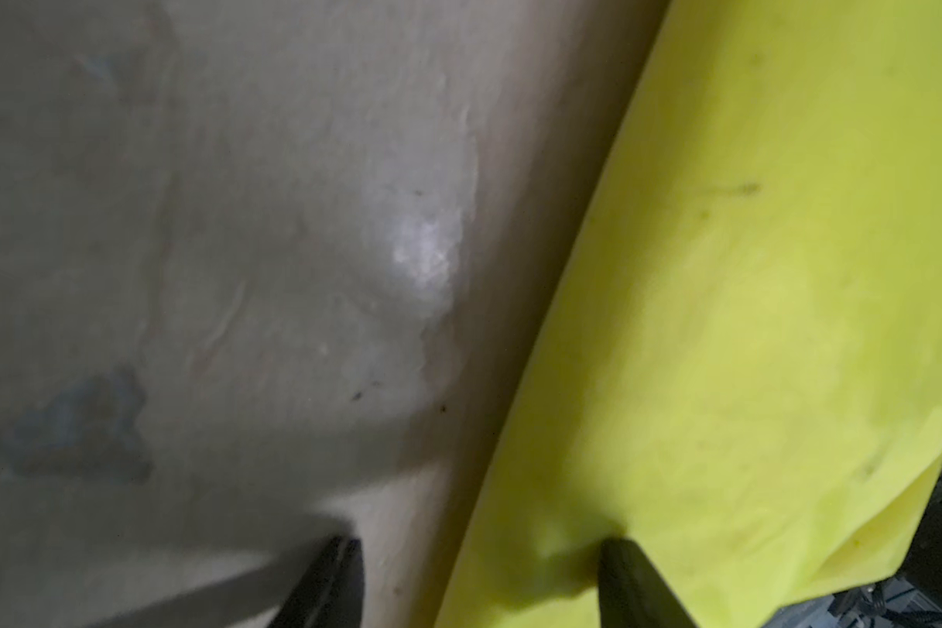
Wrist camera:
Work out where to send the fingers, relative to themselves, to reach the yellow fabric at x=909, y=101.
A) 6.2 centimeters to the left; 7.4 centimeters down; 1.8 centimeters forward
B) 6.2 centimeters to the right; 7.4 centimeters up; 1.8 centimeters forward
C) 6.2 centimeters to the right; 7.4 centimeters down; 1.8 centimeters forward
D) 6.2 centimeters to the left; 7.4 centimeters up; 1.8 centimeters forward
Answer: B) 6.2 centimeters to the right; 7.4 centimeters up; 1.8 centimeters forward
